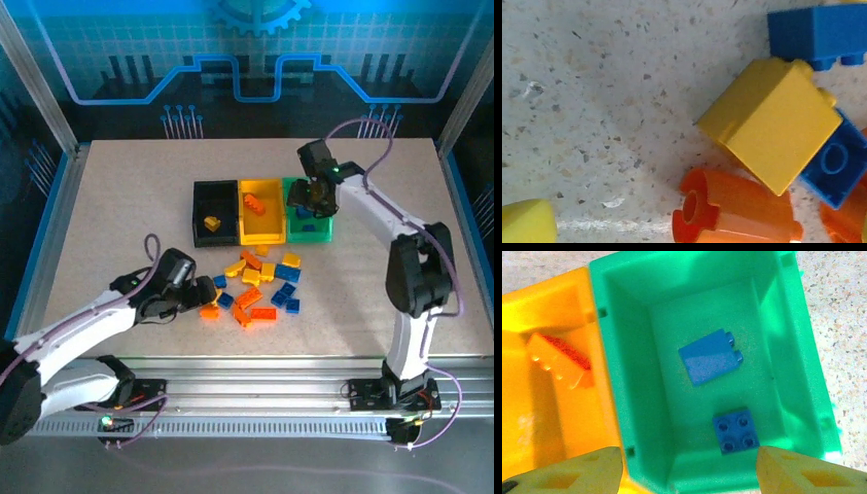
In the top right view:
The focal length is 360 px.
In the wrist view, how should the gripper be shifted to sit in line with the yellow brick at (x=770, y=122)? Depth aside, aligning with the yellow brick at (x=770, y=122) needs a move of 0.9 inches to the right and 0.2 inches up.
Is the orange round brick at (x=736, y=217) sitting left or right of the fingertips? Horizontally, the orange round brick at (x=736, y=217) is offset from the gripper to the right.
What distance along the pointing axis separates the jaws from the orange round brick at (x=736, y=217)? Counting only the direction the gripper points, the orange round brick at (x=736, y=217) is ahead of the jaw tips by 1.0 inches.
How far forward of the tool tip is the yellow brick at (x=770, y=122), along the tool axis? In the pointing direction, the distance still to close between the jaws and the yellow brick at (x=770, y=122) is 1.6 inches.
